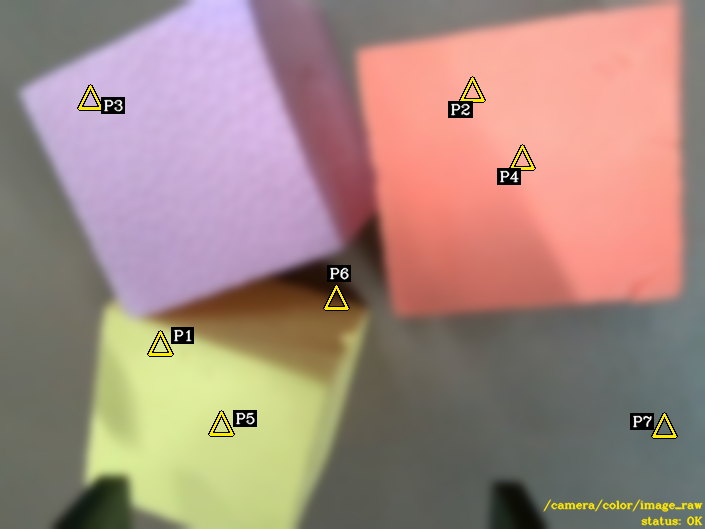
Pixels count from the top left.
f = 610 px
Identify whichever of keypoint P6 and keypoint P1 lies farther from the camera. Between keypoint P1 and keypoint P6, the one that lies farther from the camera is keypoint P6.
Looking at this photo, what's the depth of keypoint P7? In this image, the depth of keypoint P7 is roughly 19.7 cm.
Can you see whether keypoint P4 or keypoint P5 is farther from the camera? Of keypoint P4 and keypoint P5, the more remote from the camera is keypoint P5.
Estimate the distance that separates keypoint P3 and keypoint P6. The vector from keypoint P3 to keypoint P6 has a length of 10.1 cm.
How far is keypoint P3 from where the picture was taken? The camera is separated from keypoint P3 by 13.8 cm.
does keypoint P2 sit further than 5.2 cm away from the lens Yes
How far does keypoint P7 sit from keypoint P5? The vector from keypoint P5 to keypoint P7 has a length of 14.2 cm.
